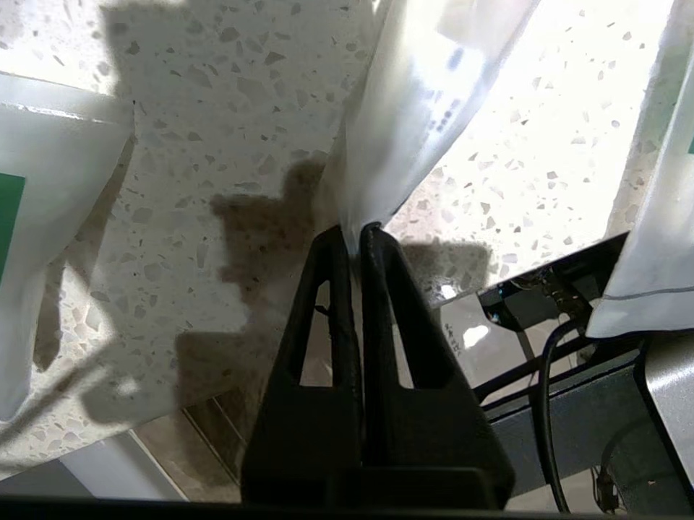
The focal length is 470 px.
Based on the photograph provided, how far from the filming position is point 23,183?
0.104 meters

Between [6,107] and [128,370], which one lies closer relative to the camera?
[6,107]

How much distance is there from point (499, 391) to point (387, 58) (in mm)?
194

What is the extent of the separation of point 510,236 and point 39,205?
0.129 m

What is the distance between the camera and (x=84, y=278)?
0.454 ft

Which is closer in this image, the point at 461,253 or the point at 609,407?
the point at 461,253

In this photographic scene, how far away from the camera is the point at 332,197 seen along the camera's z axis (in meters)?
0.129

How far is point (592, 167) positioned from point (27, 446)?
212mm

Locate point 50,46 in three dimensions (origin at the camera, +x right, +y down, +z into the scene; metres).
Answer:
(-0.074, -0.054, 0.112)

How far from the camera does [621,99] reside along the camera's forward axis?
13.3 cm

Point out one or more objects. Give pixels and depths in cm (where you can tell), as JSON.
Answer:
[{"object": "clear sachet", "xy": [423, 101]}, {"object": "speckled counter", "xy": [227, 108], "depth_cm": 12.2}]

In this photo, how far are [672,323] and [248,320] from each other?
0.454ft

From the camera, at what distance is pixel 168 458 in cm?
52.9

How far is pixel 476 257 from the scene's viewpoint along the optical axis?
0.484ft

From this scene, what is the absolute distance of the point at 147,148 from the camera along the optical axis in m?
0.125

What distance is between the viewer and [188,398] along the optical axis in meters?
0.160

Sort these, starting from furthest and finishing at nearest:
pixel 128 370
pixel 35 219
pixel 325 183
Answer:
pixel 128 370 > pixel 325 183 > pixel 35 219

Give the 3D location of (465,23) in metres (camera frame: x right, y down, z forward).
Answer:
(0.028, -0.057, 0.114)
